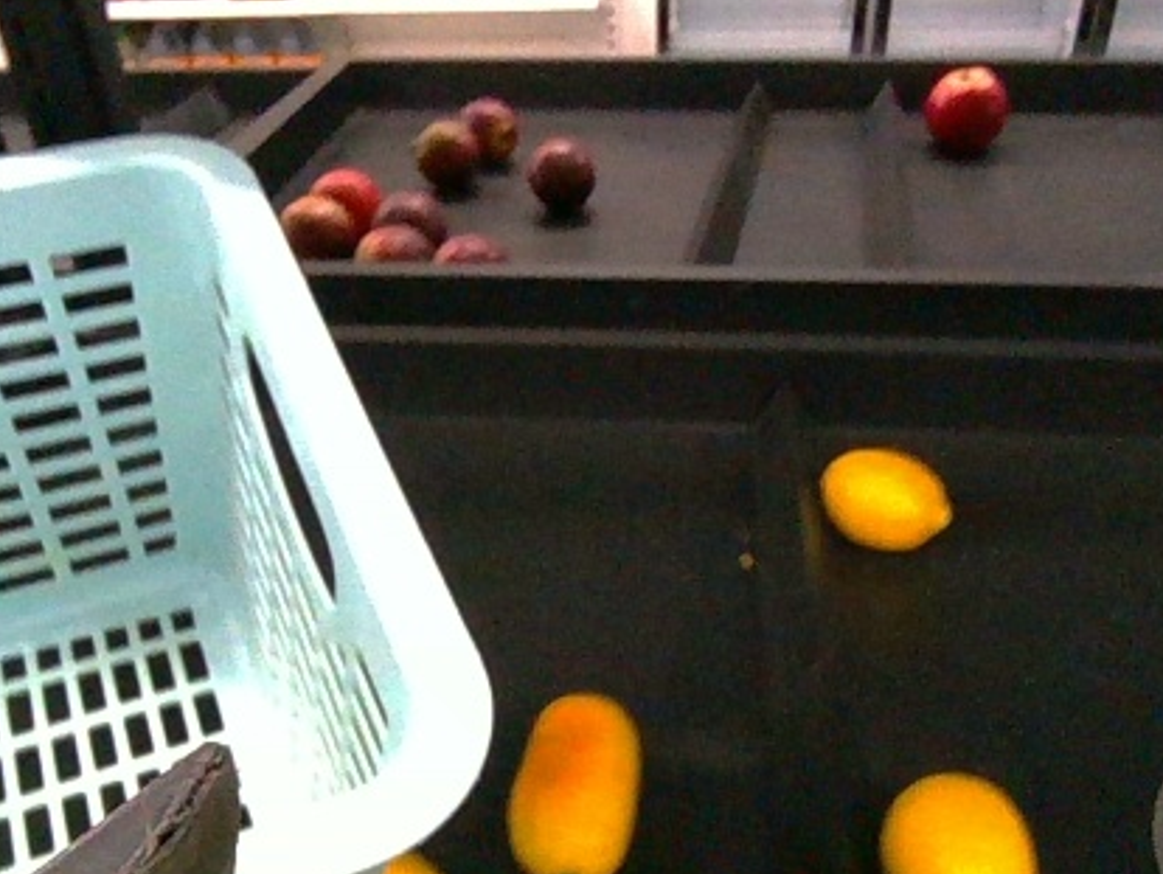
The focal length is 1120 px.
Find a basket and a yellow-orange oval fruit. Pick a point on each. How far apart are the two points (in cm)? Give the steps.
Basket: pixel (57, 515), depth ≈ 47.7 cm
Yellow-orange oval fruit: pixel (577, 793), depth ≈ 52.2 cm
Difference in the image plane ≈ 25.6 cm
Depth difference = 52.2 − 47.7 = 4.5 cm
Distance = √(difference in the image plane² + depth difference²) = √(25.6² + 4.5²) = 26.0 cm
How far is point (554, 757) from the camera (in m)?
0.528
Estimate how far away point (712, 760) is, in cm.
60.0
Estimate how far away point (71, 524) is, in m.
0.462
